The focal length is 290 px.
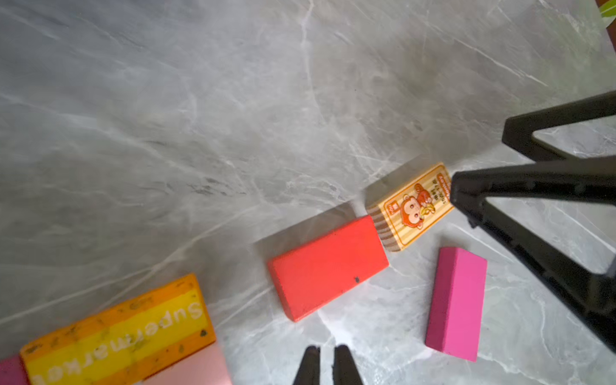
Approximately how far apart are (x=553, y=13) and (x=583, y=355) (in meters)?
0.32

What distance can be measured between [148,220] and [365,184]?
118 millimetres

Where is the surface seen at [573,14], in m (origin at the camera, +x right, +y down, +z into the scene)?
(0.306, -0.191, 0.315)

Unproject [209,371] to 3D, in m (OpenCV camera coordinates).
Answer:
(-0.040, 0.069, 0.118)

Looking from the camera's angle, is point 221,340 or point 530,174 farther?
point 221,340

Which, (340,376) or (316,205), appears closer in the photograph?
(340,376)

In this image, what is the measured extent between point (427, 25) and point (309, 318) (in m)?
0.22

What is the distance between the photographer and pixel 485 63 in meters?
0.24

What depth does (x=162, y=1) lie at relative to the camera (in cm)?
15.7

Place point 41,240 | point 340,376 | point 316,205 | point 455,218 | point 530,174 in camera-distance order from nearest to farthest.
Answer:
point 340,376 → point 530,174 → point 41,240 → point 316,205 → point 455,218

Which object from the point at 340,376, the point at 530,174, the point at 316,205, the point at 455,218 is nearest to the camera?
the point at 340,376

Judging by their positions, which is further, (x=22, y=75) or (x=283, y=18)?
(x=283, y=18)

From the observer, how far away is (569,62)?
0.958 ft

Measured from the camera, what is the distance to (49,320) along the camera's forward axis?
0.385ft

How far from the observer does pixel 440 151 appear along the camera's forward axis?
0.671 ft

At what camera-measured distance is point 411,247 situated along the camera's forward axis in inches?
7.12

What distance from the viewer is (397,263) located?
0.575 feet

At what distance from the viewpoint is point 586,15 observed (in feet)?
1.07

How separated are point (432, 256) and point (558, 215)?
15.1 cm

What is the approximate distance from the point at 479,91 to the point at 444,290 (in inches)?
6.27

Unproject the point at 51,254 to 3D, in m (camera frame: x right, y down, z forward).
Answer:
(-0.103, 0.024, 0.122)

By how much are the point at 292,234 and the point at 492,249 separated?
156 millimetres

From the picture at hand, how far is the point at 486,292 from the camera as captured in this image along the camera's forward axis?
195mm
